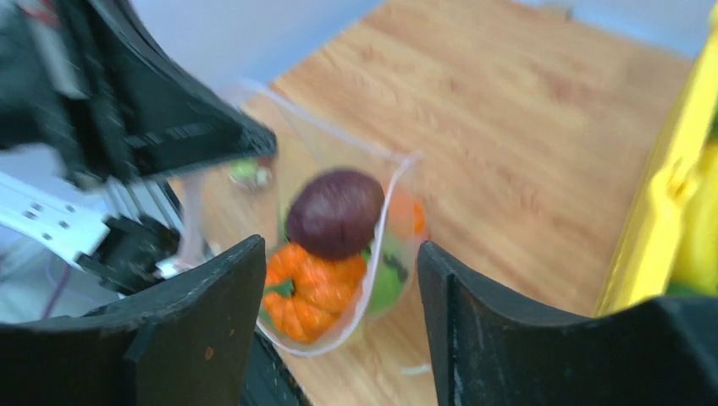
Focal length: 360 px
- How far into the scene is the point at (207, 107), counting from the camera? Measure in millimeters.
- about 200 mm
- How far into the scene is the point at (482, 55), counting from the camera? Measure in millimeters.
- about 625 mm
- How far into the scene is the point at (533, 245), counting from the camera? Measure in millimeters.
- about 436 mm
- How far into the scene is the point at (631, 277), counting from the camera? Measure in millimeters.
- about 182 mm
- How far into the scene is the point at (510, 313), counting from the camera? Measure in millimeters.
- about 71 mm
- How far into the scene is the point at (60, 141), counting from the camera? Measure in millimeters.
- about 165 mm
- If I drew a straight line from the point at (60, 141) to the point at (207, 107), how long would it be? Measure in millimeters.
- about 69 mm
